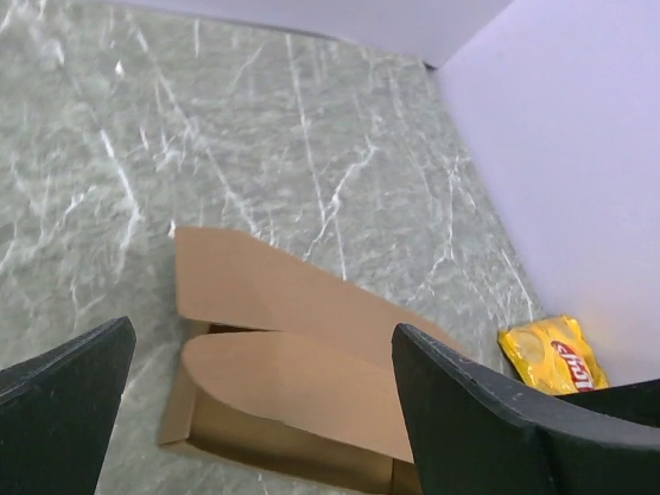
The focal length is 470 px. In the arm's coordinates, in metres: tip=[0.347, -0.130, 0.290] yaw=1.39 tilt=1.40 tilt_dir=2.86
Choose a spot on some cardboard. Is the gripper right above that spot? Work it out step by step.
Cardboard: at (254, 373)
Where the gripper would land: (94, 439)
Gap right in the picture ≈ 0.042 m
Gap up in the picture ≈ 0.015 m
Picture right, in the arm's axes = (cos(yaw), sin(yaw)) = (cos(1.39), sin(1.39)) = (0.180, 0.984)
Picture up, in the arm's axes = (-sin(yaw), cos(yaw)) = (-0.984, 0.180)
Move = gap right × picture right + gap up × picture up = 0.042 × (0.180, 0.984) + 0.015 × (-0.984, 0.180) = (-0.007, 0.044) m
Goal = tip + move = (0.347, -0.130) + (-0.007, 0.044) = (0.340, -0.086) m
Distance to move = √((-0.007)² + 0.044²) = 0.045 m
Lined up (within 0.02 m)? 0.045 ≥ 0.02, so no
